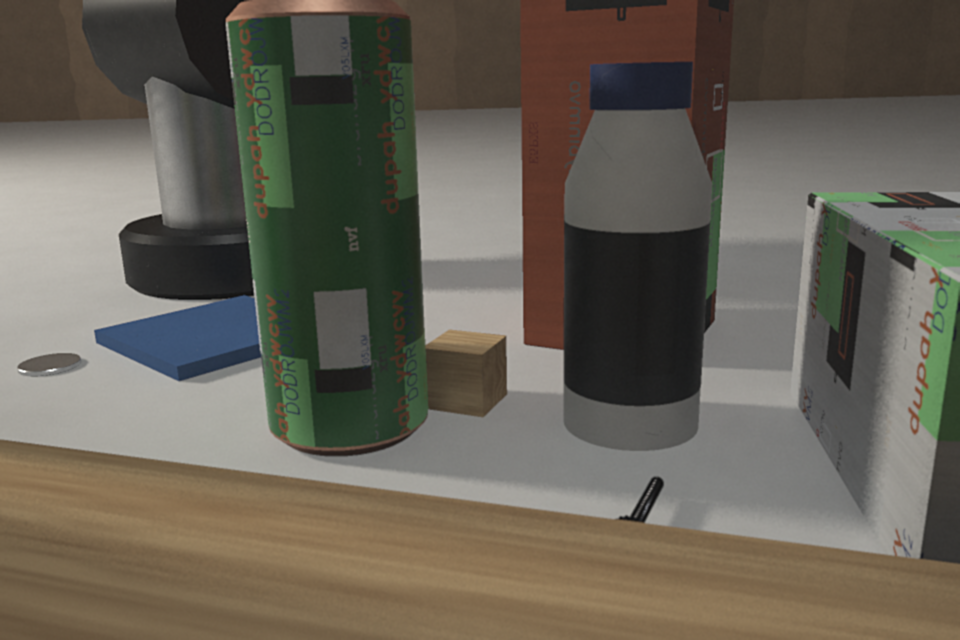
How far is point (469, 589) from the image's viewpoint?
0.520 ft

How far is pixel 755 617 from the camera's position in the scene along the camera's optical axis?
0.148 m

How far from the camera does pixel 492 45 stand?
3.050 metres

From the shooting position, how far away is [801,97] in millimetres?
3244

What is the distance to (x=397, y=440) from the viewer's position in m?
0.258

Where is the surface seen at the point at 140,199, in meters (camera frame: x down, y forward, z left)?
(-0.125, 0.846, 0.352)

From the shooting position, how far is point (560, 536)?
176 mm

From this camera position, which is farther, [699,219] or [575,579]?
[699,219]

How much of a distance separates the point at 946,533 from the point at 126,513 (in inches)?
7.15

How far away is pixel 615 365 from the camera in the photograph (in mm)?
248

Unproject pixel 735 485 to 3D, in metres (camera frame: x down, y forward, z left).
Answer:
(0.047, 0.231, -0.072)

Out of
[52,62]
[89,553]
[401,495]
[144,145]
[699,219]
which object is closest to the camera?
[89,553]

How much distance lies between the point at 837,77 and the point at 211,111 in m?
3.316

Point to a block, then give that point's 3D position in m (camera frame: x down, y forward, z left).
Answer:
[466, 372], at (0.018, 0.279, 0.005)

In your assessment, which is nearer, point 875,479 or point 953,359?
point 953,359

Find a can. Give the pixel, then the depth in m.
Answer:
(332,218), 0.230 m

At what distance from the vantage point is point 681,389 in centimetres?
25.2

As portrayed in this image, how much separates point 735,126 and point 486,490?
167.8cm

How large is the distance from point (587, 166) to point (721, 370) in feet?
0.396
